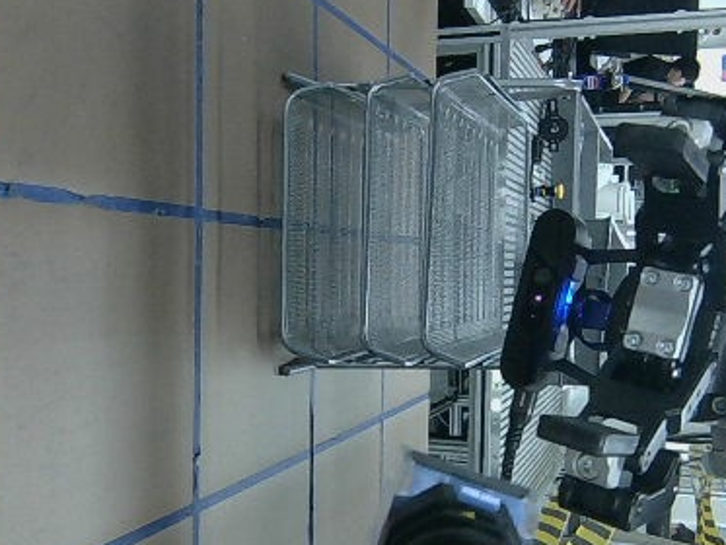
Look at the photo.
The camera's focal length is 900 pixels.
> Depth to the spot at pixel (341, 308), please.
0.896 m.
> Distance from camera to the spot at pixel (705, 232): does it exceed 0.4 m?
Nope.
> Can you tell how far the spot at pixel (423, 477) is from the camera?
0.179 m.
> How far back from the spot at pixel (654, 230) is the spot at pixel (22, 335) along the optical axis?
0.234 m.
